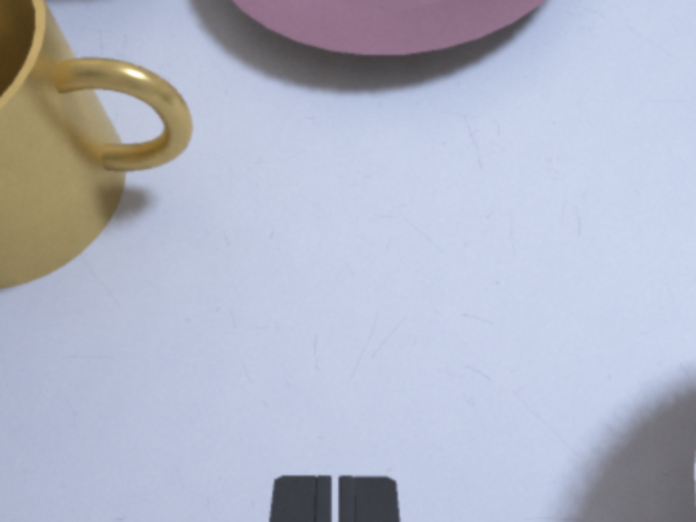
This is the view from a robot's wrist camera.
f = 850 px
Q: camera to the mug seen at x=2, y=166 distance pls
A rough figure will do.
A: 25 cm.
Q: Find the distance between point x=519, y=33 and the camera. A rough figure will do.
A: 34 cm.
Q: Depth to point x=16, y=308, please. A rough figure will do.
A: 30 cm.
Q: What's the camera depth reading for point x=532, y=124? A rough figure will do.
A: 32 cm.
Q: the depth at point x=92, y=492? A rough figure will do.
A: 27 cm.
